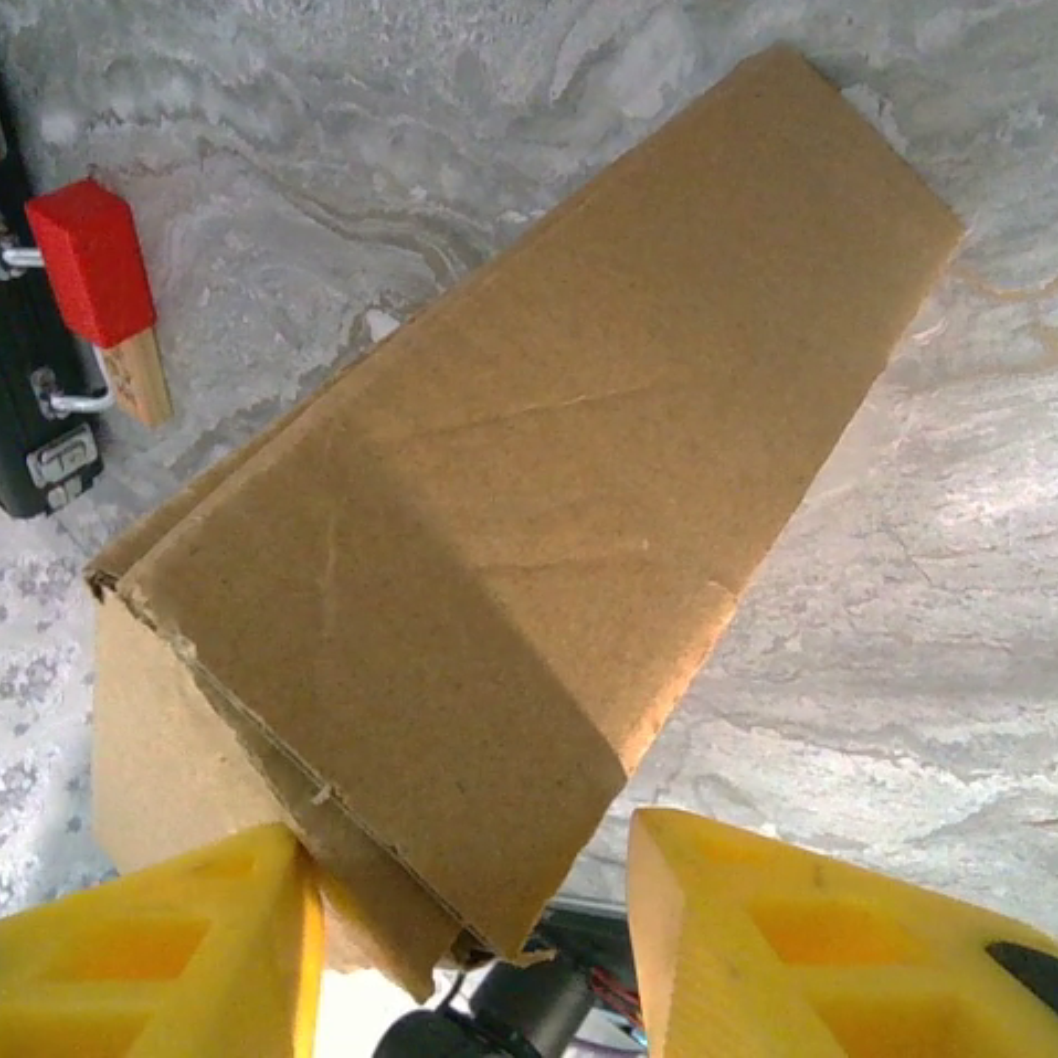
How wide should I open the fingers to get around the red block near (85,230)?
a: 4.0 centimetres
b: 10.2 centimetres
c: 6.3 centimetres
a
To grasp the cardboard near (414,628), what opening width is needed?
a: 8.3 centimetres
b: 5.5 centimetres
b
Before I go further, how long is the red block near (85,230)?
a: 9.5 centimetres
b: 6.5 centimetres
b
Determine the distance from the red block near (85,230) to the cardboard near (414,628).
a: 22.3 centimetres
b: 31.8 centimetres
b
